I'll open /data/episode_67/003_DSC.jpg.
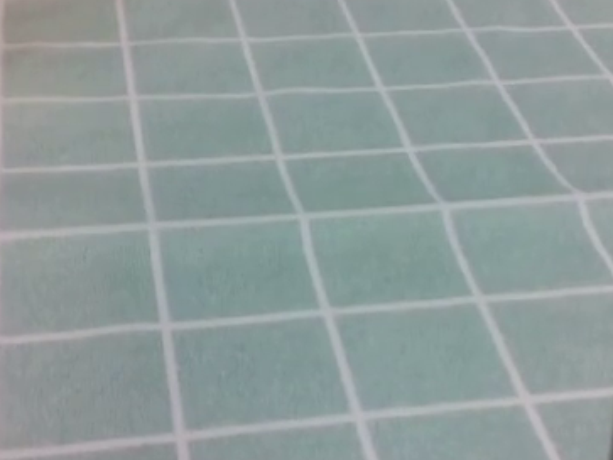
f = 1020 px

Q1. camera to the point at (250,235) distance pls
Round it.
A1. 30 cm

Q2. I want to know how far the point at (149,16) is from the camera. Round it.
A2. 40 cm

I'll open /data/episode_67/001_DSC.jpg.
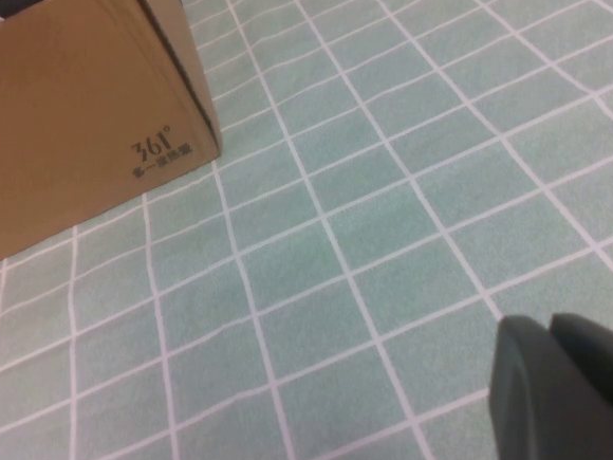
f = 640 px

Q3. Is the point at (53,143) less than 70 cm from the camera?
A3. yes

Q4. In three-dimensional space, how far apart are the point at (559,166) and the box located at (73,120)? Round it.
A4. 23 cm

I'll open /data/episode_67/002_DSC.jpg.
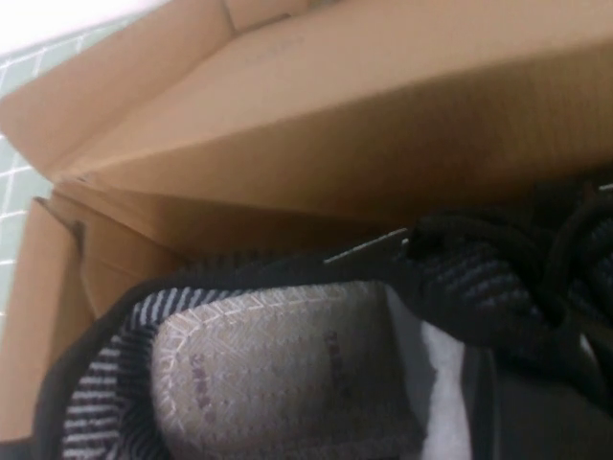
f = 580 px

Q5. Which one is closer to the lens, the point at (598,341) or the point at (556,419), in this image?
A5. the point at (556,419)

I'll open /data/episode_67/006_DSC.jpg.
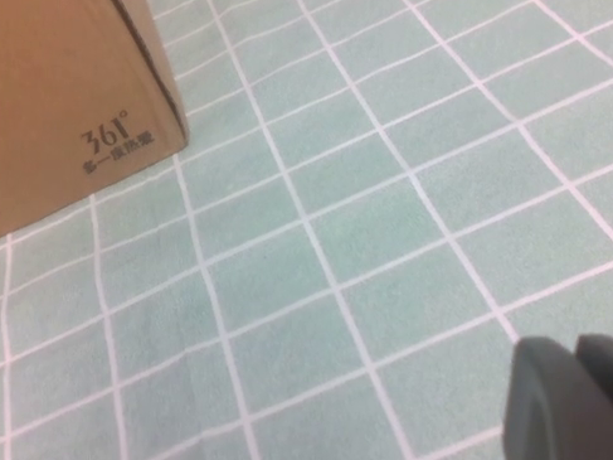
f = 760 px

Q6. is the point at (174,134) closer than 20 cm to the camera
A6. no

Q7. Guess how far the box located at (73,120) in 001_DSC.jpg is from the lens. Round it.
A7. 33 cm

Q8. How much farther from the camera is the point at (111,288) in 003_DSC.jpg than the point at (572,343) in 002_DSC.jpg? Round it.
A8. 18 cm

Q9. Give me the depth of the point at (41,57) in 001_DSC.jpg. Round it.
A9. 31 cm

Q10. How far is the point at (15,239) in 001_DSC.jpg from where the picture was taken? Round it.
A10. 38 cm

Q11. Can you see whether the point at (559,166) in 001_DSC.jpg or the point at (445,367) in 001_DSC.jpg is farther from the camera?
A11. the point at (559,166) in 001_DSC.jpg

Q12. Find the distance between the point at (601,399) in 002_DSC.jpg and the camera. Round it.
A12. 8 cm

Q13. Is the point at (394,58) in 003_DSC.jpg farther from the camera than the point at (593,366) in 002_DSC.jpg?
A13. yes

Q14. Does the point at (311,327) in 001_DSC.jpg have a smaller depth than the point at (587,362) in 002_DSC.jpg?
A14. no

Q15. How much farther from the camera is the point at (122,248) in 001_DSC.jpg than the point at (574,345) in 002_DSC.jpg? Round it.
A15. 25 cm

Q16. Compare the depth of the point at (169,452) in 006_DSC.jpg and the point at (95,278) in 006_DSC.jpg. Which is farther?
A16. the point at (95,278) in 006_DSC.jpg

